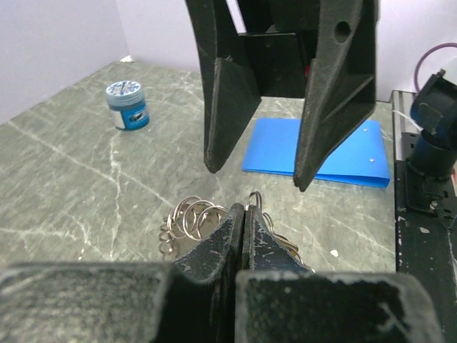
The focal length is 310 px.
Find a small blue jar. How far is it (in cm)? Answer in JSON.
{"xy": [125, 96], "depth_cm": 52.5}
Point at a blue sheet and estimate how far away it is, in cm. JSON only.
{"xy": [350, 168], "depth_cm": 47.3}
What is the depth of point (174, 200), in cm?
43.8
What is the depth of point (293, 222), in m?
0.413
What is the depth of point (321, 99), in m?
0.155
